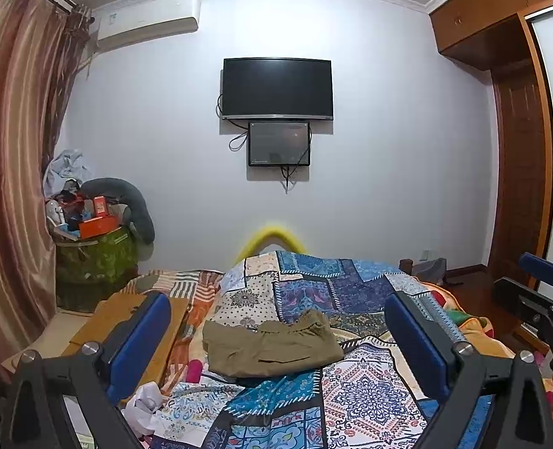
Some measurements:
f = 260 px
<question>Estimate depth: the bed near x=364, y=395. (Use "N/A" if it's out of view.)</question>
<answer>0.37 m.</answer>
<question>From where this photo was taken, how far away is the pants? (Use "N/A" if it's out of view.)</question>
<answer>0.56 m.</answer>
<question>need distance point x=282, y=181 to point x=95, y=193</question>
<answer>1.28 m.</answer>
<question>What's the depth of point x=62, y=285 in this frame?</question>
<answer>1.24 m.</answer>
